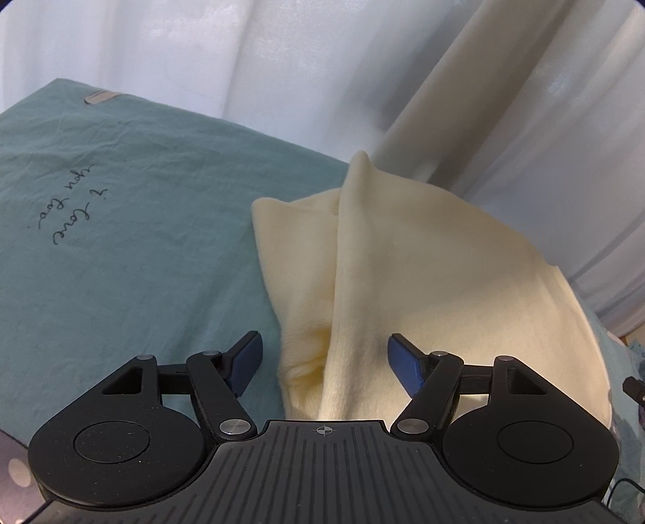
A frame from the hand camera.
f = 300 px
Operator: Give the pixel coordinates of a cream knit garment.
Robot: (423, 282)
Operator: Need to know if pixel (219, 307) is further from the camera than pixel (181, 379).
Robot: Yes
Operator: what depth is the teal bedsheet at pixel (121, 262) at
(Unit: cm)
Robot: 15.7 cm
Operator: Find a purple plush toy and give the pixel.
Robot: Can't see any purple plush toy
